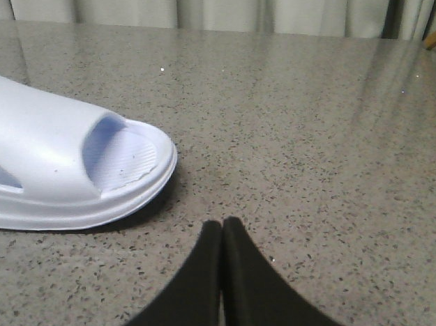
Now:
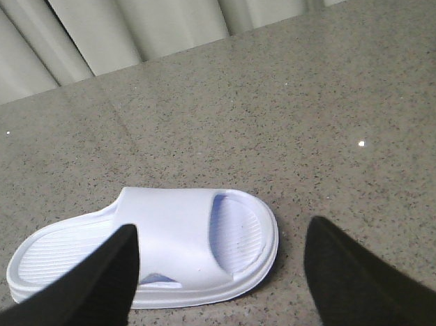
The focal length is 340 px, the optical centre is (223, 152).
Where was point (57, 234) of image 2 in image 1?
out of view
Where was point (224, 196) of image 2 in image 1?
[123, 126]
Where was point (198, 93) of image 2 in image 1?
[127, 56]
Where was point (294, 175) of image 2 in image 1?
[210, 136]
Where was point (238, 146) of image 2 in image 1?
[156, 102]
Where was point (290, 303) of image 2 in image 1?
[166, 245]
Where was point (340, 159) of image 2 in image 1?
[261, 133]
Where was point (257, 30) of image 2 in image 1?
[206, 31]
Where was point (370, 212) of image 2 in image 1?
[282, 178]
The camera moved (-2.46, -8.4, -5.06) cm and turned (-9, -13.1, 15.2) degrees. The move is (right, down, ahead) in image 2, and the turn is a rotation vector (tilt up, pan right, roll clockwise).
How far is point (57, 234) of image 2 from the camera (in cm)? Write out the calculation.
In image 1: out of view, so can't triangulate
Depth by eye ≈ 32.5 cm
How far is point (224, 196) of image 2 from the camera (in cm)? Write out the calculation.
In image 1: (123, 126)
Lens distortion: small
Corrected for the turn = (123, 126) rotated by (9, 13.1, -15.2) degrees = (191, 91)
Shift in y = 91 - 196 = -105 px
Pixels from centre = 91 - 152 = -61 px
Depth = (focal length · move down - pixels from centre · move ahead) / shift = (340 · (-8.4) - (-61) · (-5.06)) / (-105) = (-2856 - 308.66) / (-105) = -3164.66 / (-105) = 30.1 cm
